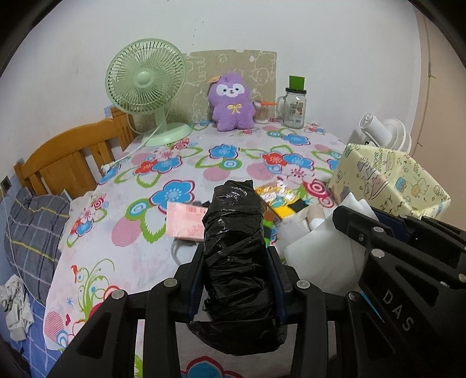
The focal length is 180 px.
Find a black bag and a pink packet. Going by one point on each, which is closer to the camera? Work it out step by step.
Black bag: at (240, 303), depth ~ 7.9 cm
Pink packet: at (185, 225), depth ~ 19.0 cm
Compare the depths: 7.9 < 19.0
Closer: black bag
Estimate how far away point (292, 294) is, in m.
0.068
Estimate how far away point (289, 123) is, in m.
0.549
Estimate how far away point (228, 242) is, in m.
0.102
